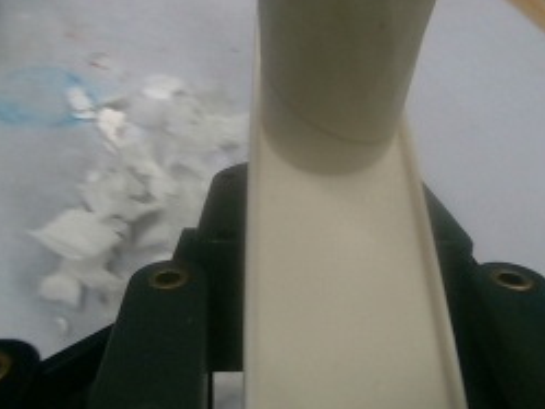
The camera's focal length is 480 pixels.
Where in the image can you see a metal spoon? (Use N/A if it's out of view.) N/A
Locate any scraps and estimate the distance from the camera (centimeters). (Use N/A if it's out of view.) column 130, row 171, 22.8 cm
